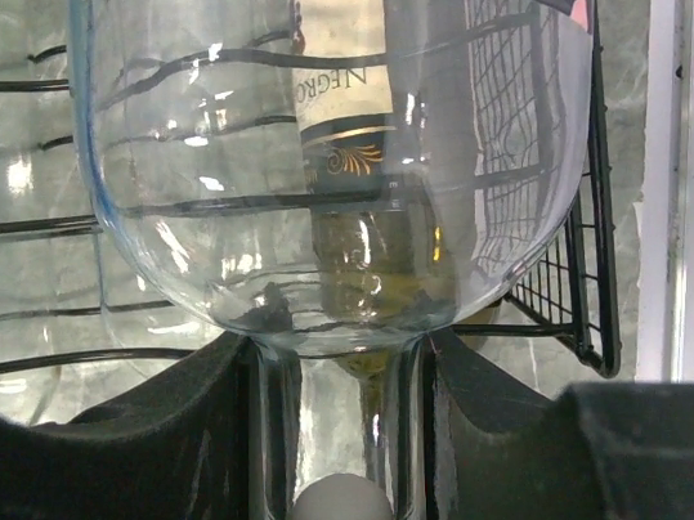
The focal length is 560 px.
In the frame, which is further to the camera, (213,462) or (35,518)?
(213,462)

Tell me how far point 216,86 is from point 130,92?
15 mm

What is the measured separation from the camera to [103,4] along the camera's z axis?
3.37 inches

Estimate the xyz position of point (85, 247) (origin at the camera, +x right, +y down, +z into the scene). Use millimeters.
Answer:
(-127, -6, 277)

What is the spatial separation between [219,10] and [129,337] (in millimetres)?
233

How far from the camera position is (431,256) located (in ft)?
0.28

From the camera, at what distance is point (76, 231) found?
277mm

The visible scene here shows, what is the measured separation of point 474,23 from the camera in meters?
0.08

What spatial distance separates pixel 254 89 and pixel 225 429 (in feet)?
0.17

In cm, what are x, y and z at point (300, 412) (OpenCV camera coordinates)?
(-0.8, 2.7, 10.1)

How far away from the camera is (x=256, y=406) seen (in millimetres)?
107

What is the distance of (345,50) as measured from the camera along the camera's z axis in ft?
0.25

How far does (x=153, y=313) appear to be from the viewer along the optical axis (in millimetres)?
279

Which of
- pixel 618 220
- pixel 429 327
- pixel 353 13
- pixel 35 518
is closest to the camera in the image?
pixel 35 518

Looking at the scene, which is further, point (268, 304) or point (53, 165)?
point (53, 165)

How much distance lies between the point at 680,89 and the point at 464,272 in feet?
0.79

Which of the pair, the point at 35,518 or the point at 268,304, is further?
the point at 268,304

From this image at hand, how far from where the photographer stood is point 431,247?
8.6 centimetres

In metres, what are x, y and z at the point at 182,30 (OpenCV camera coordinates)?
(-0.024, -0.033, 0.080)

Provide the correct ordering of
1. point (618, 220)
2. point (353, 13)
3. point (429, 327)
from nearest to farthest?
point (353, 13), point (429, 327), point (618, 220)

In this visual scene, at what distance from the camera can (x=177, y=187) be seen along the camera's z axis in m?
0.08
